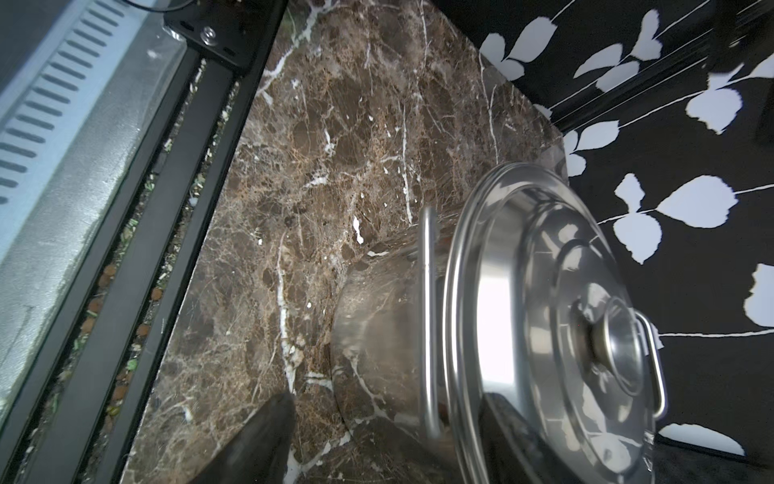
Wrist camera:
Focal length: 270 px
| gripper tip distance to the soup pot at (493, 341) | 7cm |
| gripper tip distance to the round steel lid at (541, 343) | 10cm |
